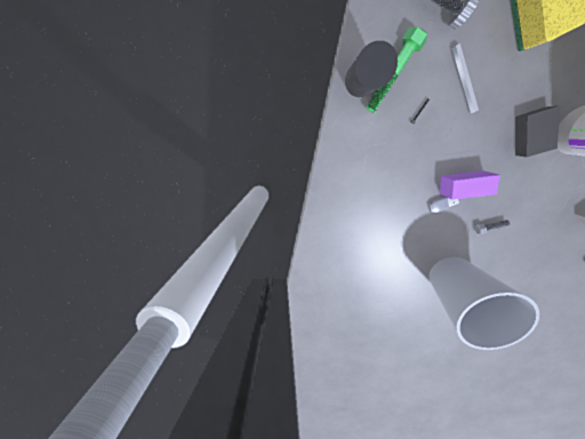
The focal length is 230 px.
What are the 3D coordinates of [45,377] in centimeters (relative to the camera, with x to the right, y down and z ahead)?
(-194.4, 124.4, 179.7)

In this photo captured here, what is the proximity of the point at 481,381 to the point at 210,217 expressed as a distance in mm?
1123

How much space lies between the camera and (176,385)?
5.656 feet

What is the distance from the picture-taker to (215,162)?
1073 mm

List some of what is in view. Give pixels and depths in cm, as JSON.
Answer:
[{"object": "plug", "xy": [441, 204], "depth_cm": 28.0}, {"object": "bolt", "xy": [409, 45], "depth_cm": 21.8}, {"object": "block", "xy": [537, 132], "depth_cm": 23.8}, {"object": "cup", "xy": [487, 316], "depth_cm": 28.2}, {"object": "cylinder", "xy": [371, 69], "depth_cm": 18.8}]

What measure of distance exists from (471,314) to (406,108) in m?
0.268

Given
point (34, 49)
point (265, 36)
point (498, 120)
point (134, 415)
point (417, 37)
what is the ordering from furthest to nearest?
point (134, 415) > point (34, 49) > point (265, 36) > point (498, 120) > point (417, 37)

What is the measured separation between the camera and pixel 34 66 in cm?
97.1

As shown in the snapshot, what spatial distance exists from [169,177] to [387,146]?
1.113 metres

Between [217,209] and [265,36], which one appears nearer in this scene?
[265,36]

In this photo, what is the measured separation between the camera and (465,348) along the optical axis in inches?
14.69

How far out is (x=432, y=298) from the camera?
1.121 feet

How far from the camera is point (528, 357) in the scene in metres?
0.371

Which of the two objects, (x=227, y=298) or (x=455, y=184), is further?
(x=227, y=298)

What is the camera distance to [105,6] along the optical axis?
876mm

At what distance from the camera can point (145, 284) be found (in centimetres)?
137.5

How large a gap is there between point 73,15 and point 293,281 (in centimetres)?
135.2

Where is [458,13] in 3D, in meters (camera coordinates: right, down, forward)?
(0.150, -0.186, 0.206)
